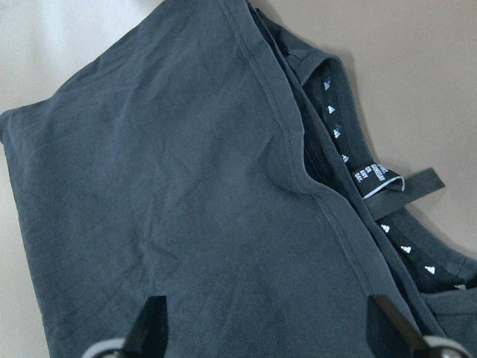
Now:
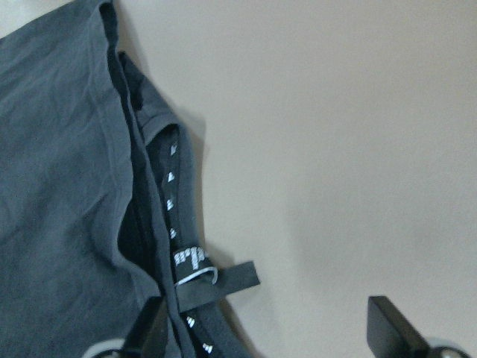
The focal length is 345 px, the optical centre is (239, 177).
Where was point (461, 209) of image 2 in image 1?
out of view
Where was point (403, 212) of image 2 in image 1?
out of view
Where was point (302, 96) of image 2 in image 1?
out of view
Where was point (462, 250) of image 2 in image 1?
out of view
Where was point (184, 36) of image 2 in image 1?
out of view
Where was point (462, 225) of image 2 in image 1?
out of view
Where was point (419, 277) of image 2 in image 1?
out of view
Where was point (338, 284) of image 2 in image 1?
out of view
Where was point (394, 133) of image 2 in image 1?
out of view
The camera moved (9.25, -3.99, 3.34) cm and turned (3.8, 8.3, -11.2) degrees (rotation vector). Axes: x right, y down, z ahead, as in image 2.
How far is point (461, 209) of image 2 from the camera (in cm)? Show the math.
In image 1: out of view, so can't triangulate
Depth ~ 20.6 cm
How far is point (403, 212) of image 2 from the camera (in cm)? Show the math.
In image 1: out of view, so can't triangulate
Depth ~ 21.3 cm
